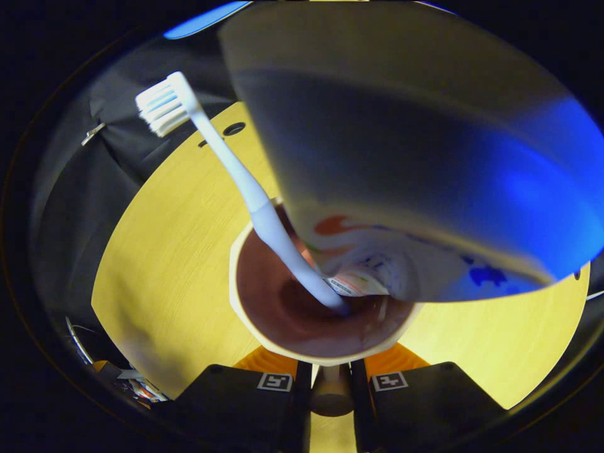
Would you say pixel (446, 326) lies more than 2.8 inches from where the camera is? Yes.
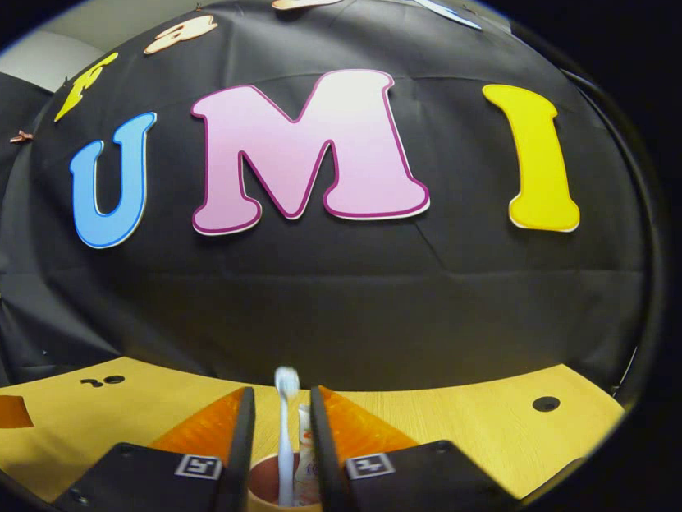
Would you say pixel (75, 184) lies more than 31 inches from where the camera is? No.
